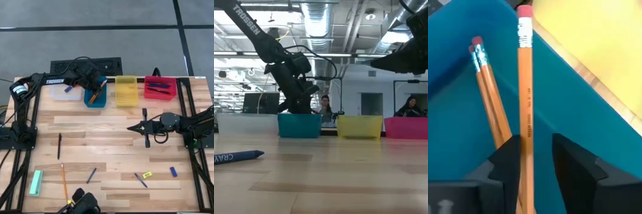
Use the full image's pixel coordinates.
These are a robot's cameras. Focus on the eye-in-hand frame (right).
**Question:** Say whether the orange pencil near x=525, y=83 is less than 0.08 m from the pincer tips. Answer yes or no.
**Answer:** Yes.

